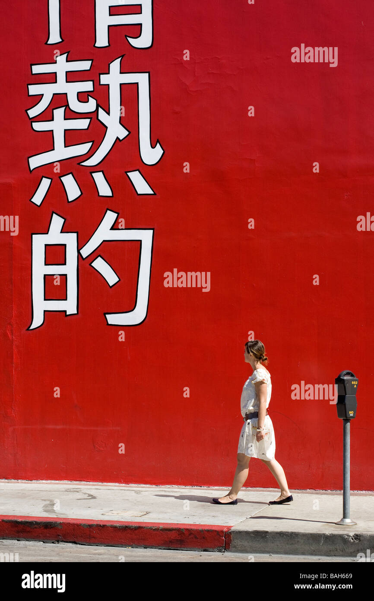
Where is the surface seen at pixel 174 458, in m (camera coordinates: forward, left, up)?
(8.72, 0.15, -1.82)

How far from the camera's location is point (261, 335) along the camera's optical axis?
8.59 meters

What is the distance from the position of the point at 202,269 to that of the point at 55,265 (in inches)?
71.6

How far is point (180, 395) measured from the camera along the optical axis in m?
8.72

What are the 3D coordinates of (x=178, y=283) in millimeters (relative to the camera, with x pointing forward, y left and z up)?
(8805, 103, 199)

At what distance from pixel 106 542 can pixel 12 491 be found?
2121 mm

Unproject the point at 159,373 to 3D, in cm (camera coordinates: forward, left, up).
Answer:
(880, 32, -85)

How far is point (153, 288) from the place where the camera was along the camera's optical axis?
8.86 meters

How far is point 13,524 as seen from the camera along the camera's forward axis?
7.02 meters

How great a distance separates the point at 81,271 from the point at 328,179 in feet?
10.1

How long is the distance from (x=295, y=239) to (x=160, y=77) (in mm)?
2531

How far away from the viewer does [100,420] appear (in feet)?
29.3

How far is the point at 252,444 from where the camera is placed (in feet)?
24.6

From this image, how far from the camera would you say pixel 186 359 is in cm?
874

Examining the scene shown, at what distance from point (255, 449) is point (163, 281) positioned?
2.37 metres

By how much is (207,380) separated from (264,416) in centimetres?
138

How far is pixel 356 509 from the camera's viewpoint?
7.32m

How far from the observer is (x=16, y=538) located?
6.99 m
